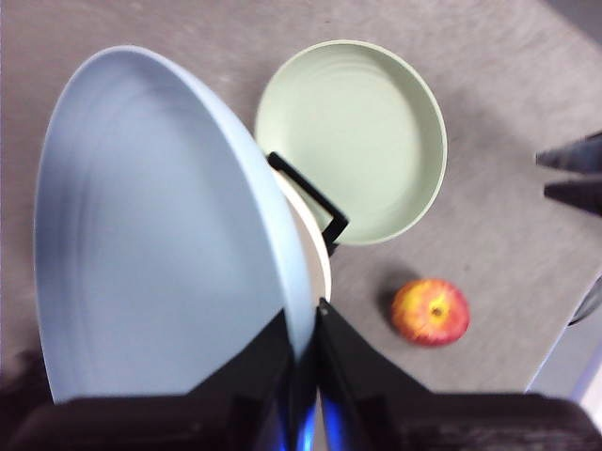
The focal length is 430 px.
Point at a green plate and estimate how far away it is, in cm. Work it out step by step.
Position in the image: (348, 112)
Opposite edges: (294, 56), (424, 213)
Apparent size = sqrt((424 - 294)^2 + (213 - 56)^2) = 204 px
True size: about 19.3 cm
Depth = focal length * true size / apparent size = 430 * 19.3 / 204 = 40.7 cm
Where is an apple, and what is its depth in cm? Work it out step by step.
Position in the image: (429, 309)
Opposite edges: (391, 312), (468, 312)
Apparent size = 468 - 391 = 77 px
True size: about 8.1 cm
Depth = focal length * true size / apparent size = 430 * 8.1 / 77 = 45.2 cm
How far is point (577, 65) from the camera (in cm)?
70.6
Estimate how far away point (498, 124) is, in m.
0.616
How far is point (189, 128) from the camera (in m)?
0.160
